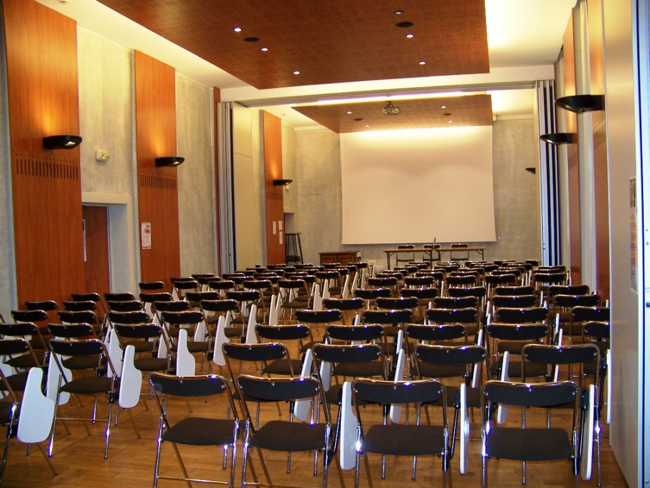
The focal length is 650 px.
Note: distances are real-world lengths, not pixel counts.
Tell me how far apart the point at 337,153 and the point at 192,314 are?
623 inches

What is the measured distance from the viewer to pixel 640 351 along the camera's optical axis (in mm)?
3469

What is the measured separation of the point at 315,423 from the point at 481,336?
2026 millimetres

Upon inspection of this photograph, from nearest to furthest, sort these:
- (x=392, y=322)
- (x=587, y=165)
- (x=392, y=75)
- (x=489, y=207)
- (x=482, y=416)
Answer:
(x=482, y=416)
(x=392, y=322)
(x=587, y=165)
(x=392, y=75)
(x=489, y=207)

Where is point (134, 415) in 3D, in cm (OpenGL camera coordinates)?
(-162, -146, -548)

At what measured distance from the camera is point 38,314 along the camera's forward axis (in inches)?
258

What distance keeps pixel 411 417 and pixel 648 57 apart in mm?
3025

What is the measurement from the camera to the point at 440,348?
4035 mm

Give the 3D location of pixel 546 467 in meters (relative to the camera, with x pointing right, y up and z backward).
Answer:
(1.40, -1.41, -4.06)

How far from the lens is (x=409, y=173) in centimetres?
1977

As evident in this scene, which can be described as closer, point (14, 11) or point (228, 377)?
point (228, 377)

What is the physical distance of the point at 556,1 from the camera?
1029 cm

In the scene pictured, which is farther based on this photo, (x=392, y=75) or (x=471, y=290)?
(x=392, y=75)

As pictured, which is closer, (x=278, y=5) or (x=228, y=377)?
(x=228, y=377)

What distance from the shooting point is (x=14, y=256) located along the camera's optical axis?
8648 millimetres

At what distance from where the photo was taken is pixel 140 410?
18.5 ft

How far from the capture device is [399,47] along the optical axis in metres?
10.8

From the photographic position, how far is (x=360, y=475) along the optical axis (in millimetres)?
4051

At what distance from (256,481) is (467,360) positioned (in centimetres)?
149

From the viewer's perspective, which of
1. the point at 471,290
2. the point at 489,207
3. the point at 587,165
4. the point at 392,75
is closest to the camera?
the point at 471,290

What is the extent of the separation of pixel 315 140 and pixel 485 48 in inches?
431

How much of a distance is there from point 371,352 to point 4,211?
642 cm

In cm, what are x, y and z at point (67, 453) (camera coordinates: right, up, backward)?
(-182, -148, -456)
